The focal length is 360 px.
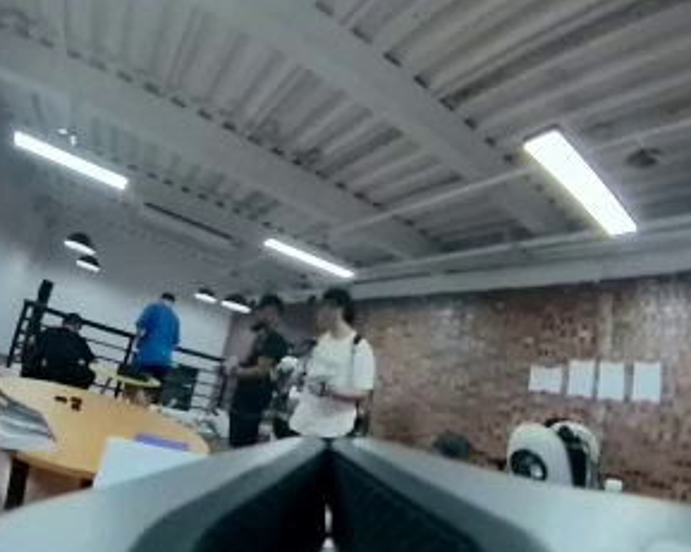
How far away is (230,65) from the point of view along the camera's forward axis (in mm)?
2174

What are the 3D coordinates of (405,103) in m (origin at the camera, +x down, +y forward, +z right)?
(-0.983, 1.947, 0.352)

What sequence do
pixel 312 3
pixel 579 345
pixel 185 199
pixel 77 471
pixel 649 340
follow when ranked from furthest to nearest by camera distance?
1. pixel 185 199
2. pixel 579 345
3. pixel 649 340
4. pixel 312 3
5. pixel 77 471

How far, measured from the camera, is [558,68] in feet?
5.585

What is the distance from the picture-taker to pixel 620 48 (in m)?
1.454

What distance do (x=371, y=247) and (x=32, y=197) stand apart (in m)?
4.841

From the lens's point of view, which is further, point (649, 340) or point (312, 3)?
point (649, 340)

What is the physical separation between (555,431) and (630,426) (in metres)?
1.388

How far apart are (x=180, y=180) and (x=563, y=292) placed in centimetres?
427.4

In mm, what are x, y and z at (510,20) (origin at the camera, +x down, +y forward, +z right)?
(-1274, 1520, 851)

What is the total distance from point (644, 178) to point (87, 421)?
3.624 m

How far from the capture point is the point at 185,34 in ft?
6.302

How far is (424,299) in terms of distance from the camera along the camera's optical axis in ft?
14.451

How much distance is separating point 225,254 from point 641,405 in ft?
15.923

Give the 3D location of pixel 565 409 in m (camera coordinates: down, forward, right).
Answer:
(1.108, 2.699, 1.829)

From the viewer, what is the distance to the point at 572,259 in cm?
306.5

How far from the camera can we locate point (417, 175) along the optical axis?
3.076 metres

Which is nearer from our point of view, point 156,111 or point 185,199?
point 156,111

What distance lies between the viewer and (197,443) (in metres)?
1.327

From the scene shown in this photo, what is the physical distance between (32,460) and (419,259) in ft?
12.273

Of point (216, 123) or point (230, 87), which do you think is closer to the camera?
point (230, 87)

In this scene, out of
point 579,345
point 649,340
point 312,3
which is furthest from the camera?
point 579,345

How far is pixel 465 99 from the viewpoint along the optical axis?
2.113 m
